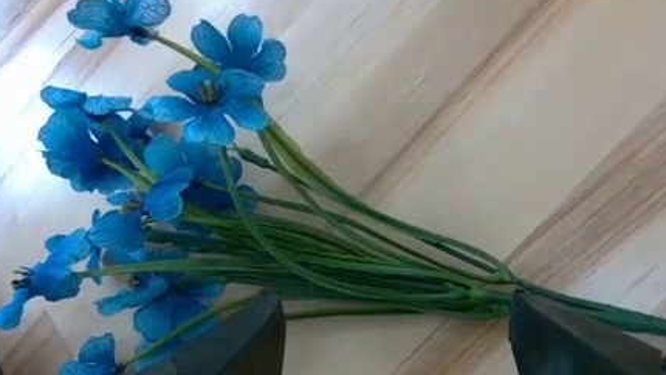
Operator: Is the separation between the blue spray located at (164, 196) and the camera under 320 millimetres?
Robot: Yes.
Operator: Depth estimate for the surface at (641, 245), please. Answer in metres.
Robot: Roughly 0.157 metres from the viewpoint.
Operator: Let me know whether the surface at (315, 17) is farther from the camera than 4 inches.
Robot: Yes.
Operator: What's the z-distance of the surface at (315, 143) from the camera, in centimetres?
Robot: Roughly 20.5 centimetres from the viewpoint.
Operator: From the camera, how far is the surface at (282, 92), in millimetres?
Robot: Maybe 216 millimetres.
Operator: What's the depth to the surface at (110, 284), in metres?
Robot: The camera is 0.218 metres from the surface at (110, 284).
